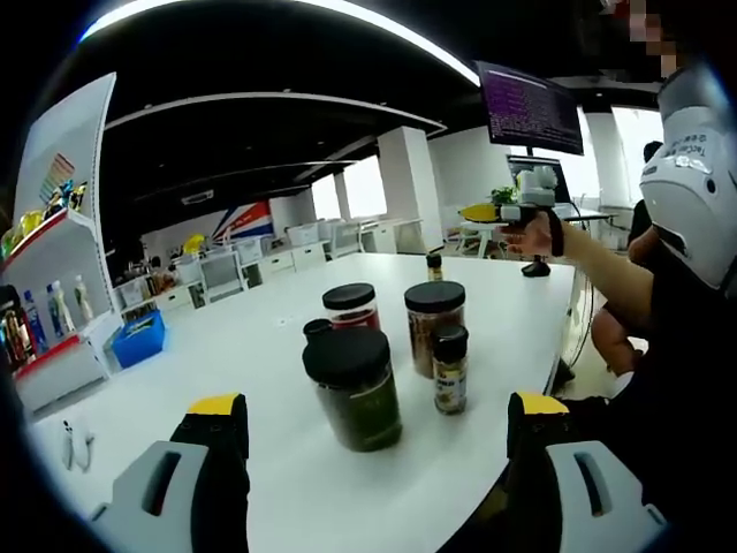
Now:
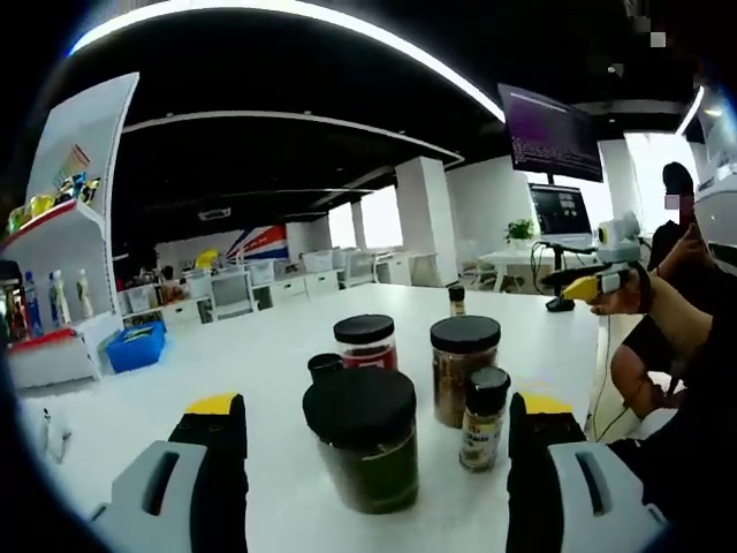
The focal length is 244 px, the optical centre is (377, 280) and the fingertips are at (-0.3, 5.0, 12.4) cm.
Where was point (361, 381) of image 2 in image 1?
[347, 338]
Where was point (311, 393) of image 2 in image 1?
[308, 350]
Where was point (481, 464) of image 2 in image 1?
[453, 407]
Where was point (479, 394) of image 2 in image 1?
[443, 345]
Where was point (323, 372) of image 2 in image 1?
[316, 335]
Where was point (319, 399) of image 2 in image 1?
[315, 354]
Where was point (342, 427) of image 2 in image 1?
[334, 372]
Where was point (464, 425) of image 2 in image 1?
[435, 373]
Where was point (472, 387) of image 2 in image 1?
[437, 340]
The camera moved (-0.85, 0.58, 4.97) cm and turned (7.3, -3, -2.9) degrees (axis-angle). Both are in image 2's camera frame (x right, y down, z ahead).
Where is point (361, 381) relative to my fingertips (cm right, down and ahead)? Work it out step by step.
Match in image 1: (347, 338)
Lens distortion: too large to triangulate
Depth: about 18.2 cm
Right of the camera: about -1.2 cm
Down from the camera: about 8.0 cm
Offset = (right, down, depth) - fingertips = (-1.2, 8.0, 18.2) - (-0.3, 5.0, 12.4) = (-0.9, 3.0, 5.8) cm
Would the fingertips close on that exact spot? no
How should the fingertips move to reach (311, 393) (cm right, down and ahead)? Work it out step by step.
Match in image 1: (308, 350)
Lens distortion: too large to triangulate
Depth: about 16.8 cm
Right of the camera: about -5.1 cm
Down from the camera: about 8.7 cm
Offset = (right, down, depth) - fingertips = (-5.1, 8.7, 16.8) - (-0.3, 5.0, 12.4) = (-4.8, 3.7, 4.4) cm
Would the fingertips close on that exact spot? no
